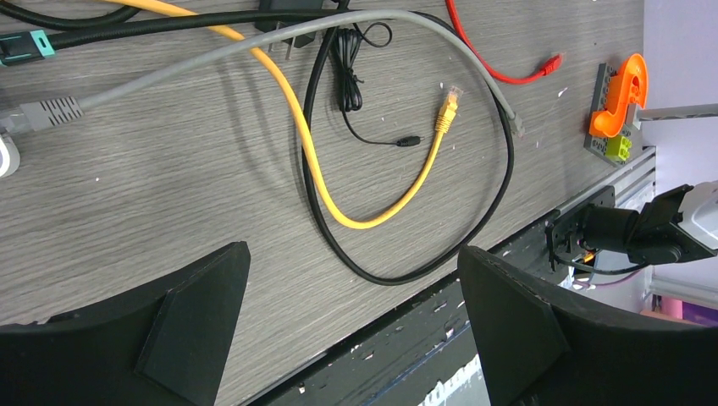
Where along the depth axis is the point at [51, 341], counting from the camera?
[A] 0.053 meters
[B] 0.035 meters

A

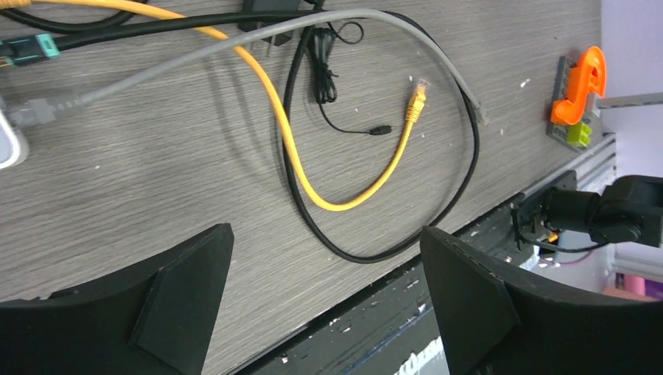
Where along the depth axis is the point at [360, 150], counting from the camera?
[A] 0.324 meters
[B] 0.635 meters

A

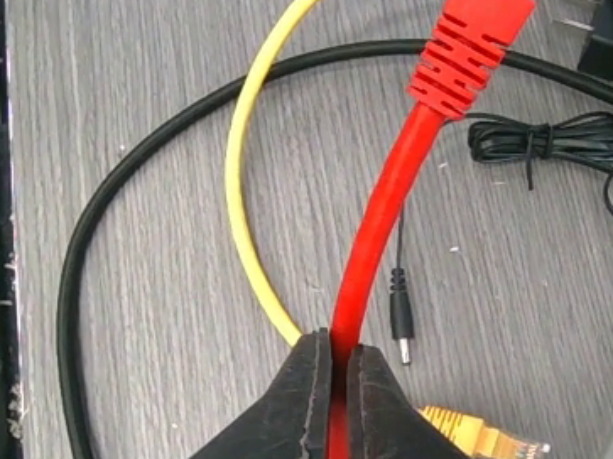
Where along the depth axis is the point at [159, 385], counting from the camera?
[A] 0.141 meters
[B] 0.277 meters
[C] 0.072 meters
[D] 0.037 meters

B

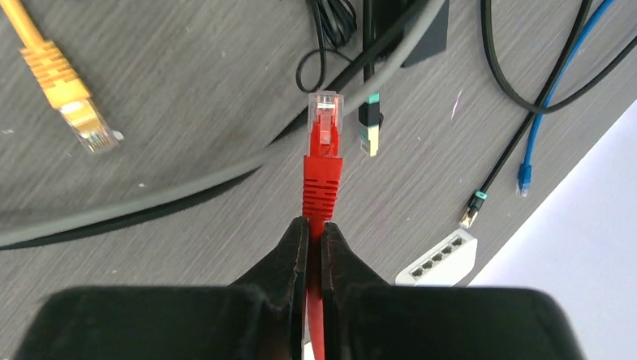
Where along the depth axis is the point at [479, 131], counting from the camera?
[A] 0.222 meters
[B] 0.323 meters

B

